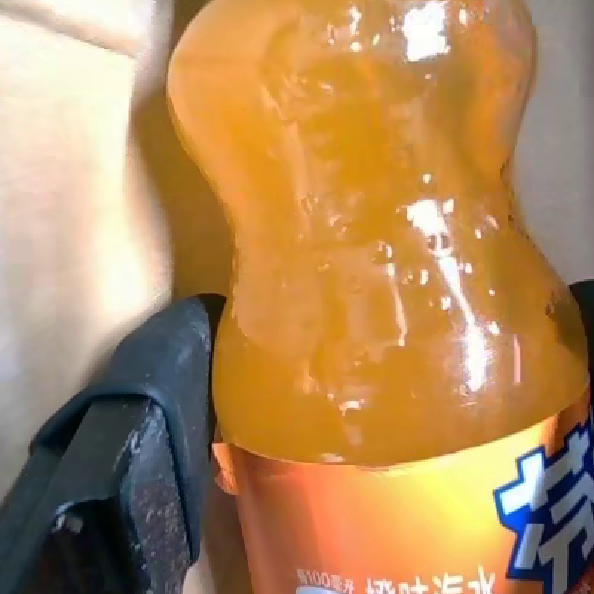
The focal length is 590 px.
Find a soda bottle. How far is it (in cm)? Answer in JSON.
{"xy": [403, 377], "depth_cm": 7.2}
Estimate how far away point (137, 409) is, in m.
0.067
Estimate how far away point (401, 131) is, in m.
0.077
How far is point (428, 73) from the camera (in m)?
0.078
